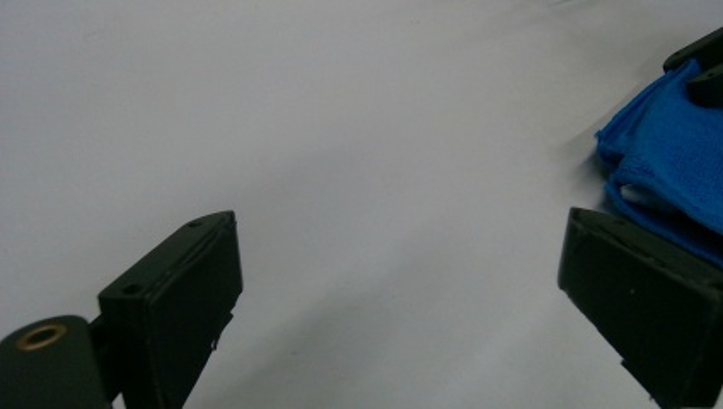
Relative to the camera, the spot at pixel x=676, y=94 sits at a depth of 22.8 cm.
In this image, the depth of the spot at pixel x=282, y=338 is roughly 13.4 cm.
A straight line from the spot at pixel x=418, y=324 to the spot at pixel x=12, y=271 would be 15.6 cm long.
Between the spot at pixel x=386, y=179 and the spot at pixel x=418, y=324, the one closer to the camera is the spot at pixel x=418, y=324.
